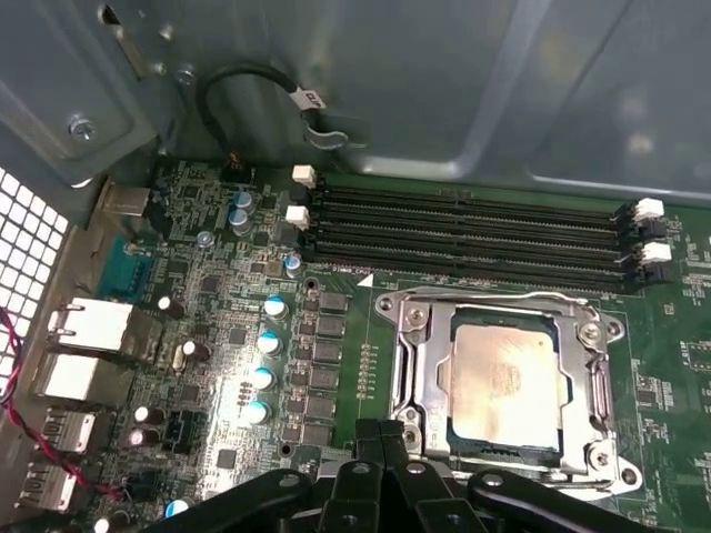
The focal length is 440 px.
The distance from the camera to the cpu located at [506, 383] is 16.5 centimetres.
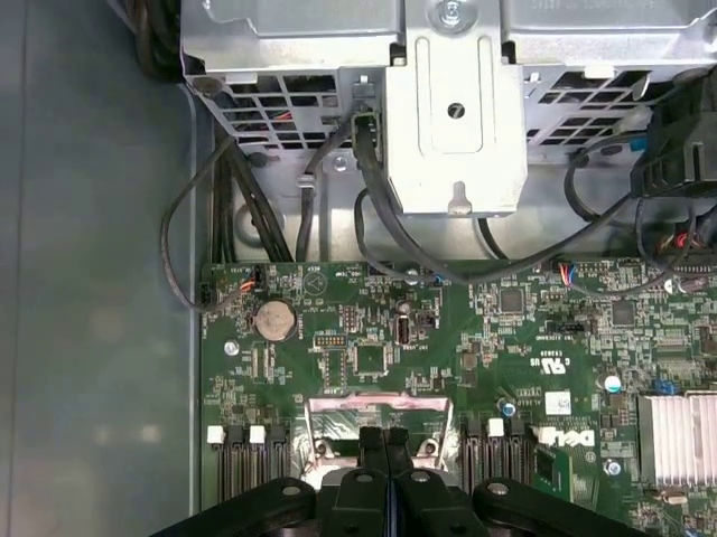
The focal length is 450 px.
The distance from the camera to the metal drive cage located at [455, 102] is 15.4 centimetres.
